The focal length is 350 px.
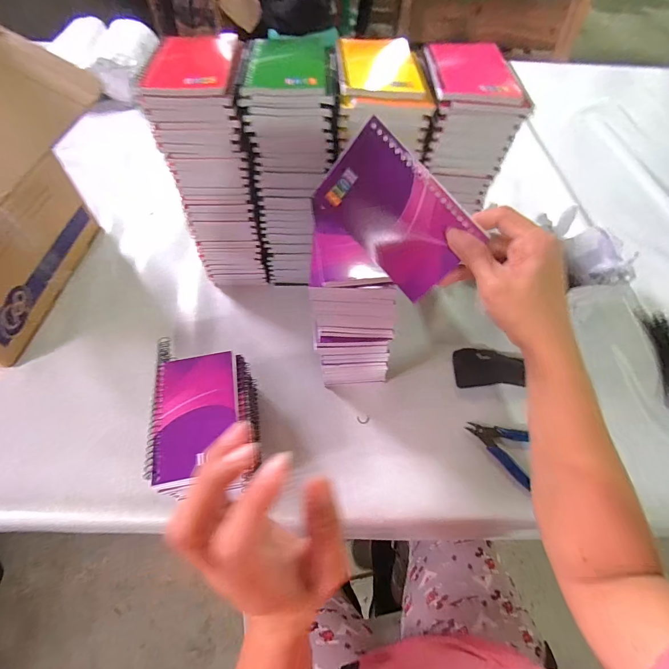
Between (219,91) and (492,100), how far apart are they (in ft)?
0.875

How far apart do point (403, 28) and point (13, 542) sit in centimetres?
260.9

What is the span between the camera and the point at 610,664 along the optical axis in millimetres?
238

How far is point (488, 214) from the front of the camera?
0.276m

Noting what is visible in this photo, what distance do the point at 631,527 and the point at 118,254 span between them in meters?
0.720

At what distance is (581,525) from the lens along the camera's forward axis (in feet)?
0.890

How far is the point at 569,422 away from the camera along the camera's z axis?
0.270 metres

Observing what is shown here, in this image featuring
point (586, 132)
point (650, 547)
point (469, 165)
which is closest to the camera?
point (650, 547)

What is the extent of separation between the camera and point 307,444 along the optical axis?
0.434 metres

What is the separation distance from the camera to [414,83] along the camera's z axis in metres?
0.356

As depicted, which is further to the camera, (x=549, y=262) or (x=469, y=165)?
(x=469, y=165)

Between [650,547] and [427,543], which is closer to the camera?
[650,547]

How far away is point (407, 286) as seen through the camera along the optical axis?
31.1cm

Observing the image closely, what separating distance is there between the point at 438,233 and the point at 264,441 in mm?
304

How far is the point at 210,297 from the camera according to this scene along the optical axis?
0.556 metres

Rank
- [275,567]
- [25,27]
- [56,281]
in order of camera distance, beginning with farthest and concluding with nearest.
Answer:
1. [25,27]
2. [56,281]
3. [275,567]

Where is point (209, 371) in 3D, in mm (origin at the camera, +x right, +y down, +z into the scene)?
(-140, 41, 396)

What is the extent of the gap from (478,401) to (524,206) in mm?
446

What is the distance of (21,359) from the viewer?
1.528 ft

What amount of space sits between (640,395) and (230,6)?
88.62 inches

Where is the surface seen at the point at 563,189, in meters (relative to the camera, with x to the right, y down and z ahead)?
(0.442, -0.281, 0.681)

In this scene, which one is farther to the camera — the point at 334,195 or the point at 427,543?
the point at 427,543

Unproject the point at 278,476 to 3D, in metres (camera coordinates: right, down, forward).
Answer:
(-0.026, 0.065, 0.161)
